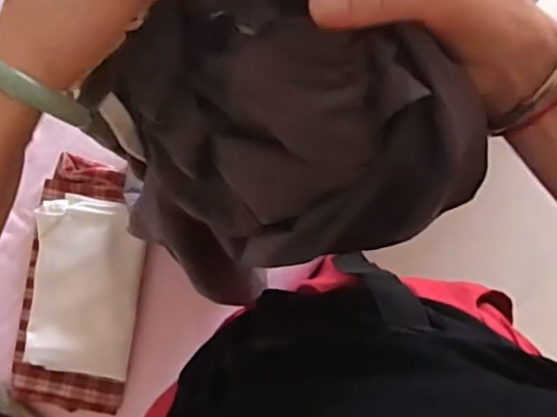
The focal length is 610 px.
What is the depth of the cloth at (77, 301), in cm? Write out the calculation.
Edges: (96, 199), (70, 373)
Real span ≈ 26.0 cm
Span in the image = √((96 − 70)² + (373 − 199)²) = 176 px
Depth = focal length × real span ÷ span in the image = 610 × 26.0 ÷ 176 = 90.1 cm
